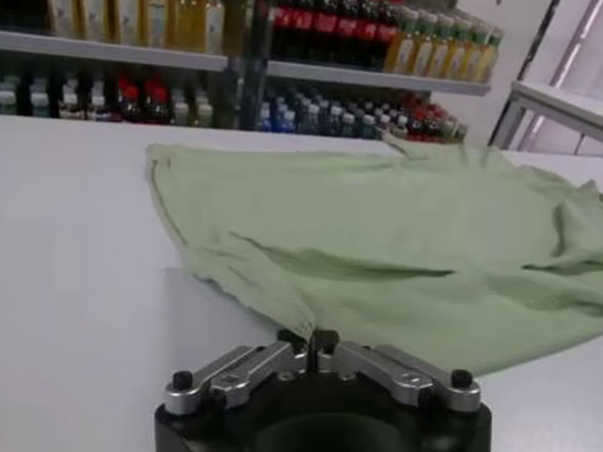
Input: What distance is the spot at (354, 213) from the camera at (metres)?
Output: The spot at (354, 213) sits about 0.410 metres away.
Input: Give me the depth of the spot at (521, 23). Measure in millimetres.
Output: Its depth is about 1912 millimetres.
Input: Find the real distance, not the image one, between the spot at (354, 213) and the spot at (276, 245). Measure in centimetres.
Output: roughly 11.0 centimetres
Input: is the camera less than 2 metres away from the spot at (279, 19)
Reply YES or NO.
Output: YES.
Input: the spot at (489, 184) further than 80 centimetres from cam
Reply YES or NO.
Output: NO.
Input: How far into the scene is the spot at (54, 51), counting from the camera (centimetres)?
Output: Somewhere near 97.1 centimetres.
